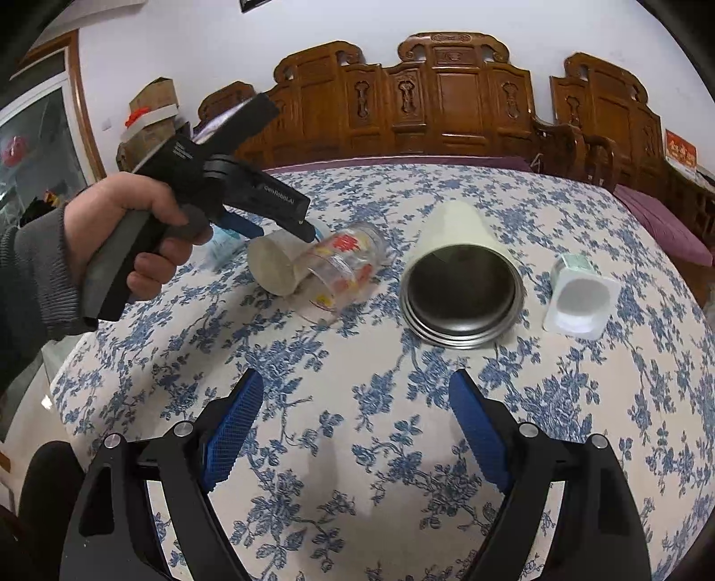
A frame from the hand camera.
How far apart are the cream steel-lined tumbler at column 463, row 291 and the cream disc at column 273, row 265 in real space, point to point in centimeters? Number only. 18
Tell me the distance between the camera and the spot at pixel column 292, row 105. (Unit: centimeters) Number only. 119
distance camera the spot at pixel column 476, row 281
(Unit: centimeters) Number only. 21
Report the point-to-point distance between the small white tub at column 578, row 296 and the spot at pixel column 498, row 451. (Unit: centimeters) Number only. 18
